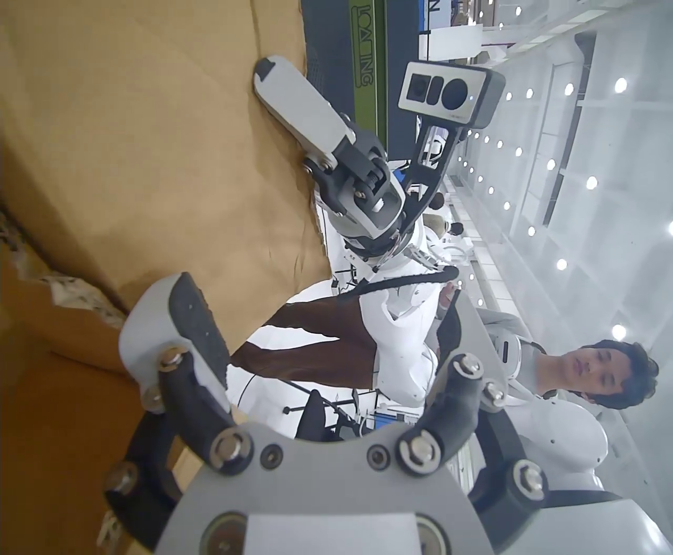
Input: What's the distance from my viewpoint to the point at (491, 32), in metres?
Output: It's 4.550 m away.
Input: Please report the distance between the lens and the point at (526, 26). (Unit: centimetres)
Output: Close to 378.2 cm.
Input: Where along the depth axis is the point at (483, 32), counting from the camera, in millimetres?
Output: That's 4705 mm.
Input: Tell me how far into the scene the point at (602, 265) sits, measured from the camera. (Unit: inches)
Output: I'd say 120.3 in.
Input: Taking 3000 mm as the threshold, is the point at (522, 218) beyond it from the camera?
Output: yes
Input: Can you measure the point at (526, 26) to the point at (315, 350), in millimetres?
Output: 6447 mm or so.
